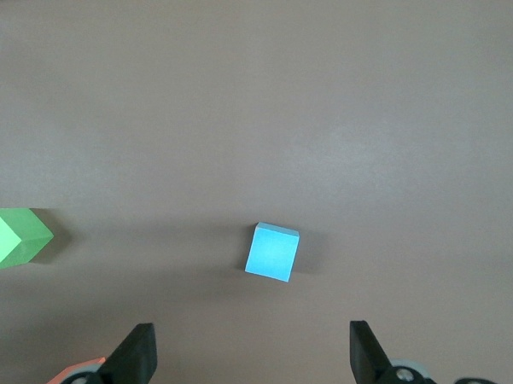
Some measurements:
<question>I need to center on the green block near (23, 234). Shift left or right?</question>
<answer>left</answer>
<question>Along the approach vector, what's the offset from the TCP to the green block near (23, 234)?</question>
<answer>29.2 centimetres</answer>
<question>What distance is the light blue block near (271, 255) from the camera at?</question>
<answer>42.7 centimetres</answer>
